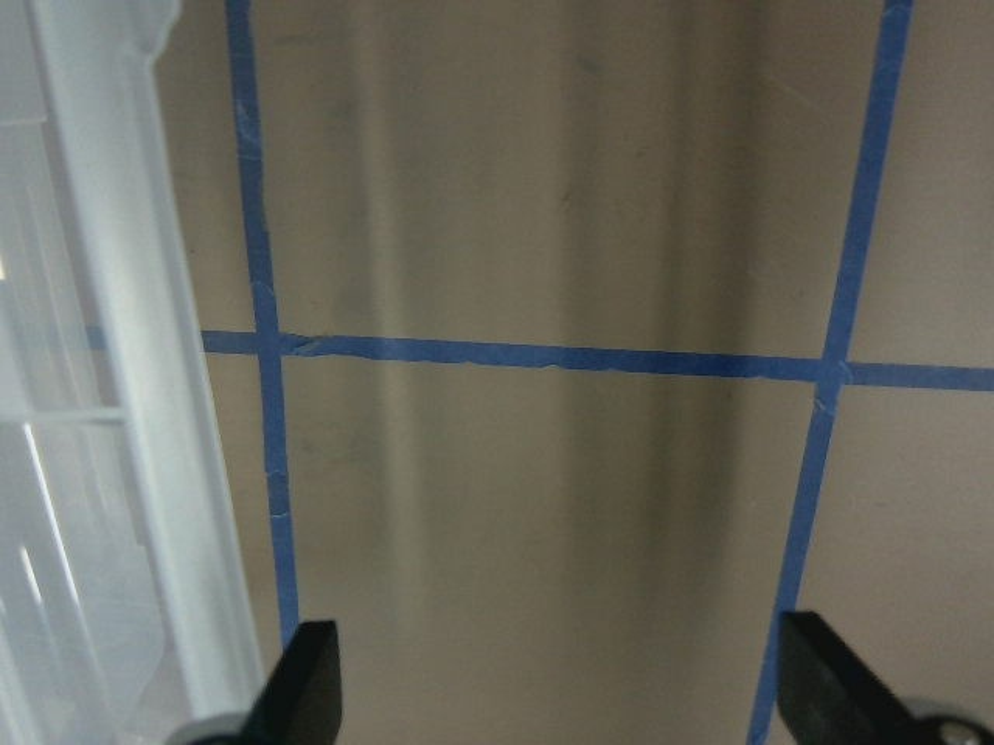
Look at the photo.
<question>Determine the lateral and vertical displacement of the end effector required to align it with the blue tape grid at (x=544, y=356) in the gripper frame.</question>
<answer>right by 6 millimeters, up by 48 millimeters</answer>
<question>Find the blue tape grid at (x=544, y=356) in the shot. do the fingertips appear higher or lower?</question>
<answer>lower</answer>
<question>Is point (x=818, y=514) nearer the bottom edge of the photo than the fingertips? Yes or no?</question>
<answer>no</answer>
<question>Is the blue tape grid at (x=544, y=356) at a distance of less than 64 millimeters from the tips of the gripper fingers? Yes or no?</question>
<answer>no</answer>
